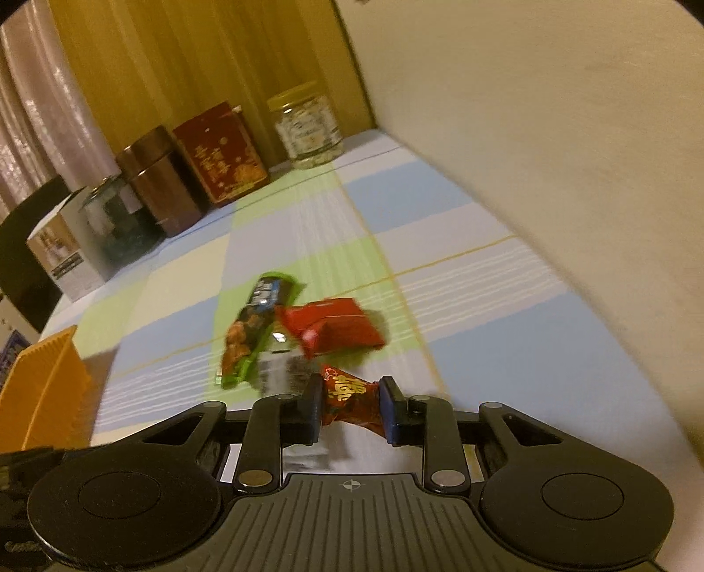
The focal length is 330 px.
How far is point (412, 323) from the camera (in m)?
0.230
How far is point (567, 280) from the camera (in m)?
0.207
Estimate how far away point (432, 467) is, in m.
0.062
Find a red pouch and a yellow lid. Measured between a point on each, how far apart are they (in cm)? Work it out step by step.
Red pouch: at (333, 324), depth ≈ 20.8 cm
Yellow lid: at (306, 90), depth ≈ 43.7 cm
Offset across the image ≈ 35.4 cm
Depth offset = 43.7 - 20.8 = 22.9 cm
Straight-line distance = sqrt(offset across the image^2 + depth offset^2) = sqrt(35.4^2 + 22.9^2) = 42.2 cm
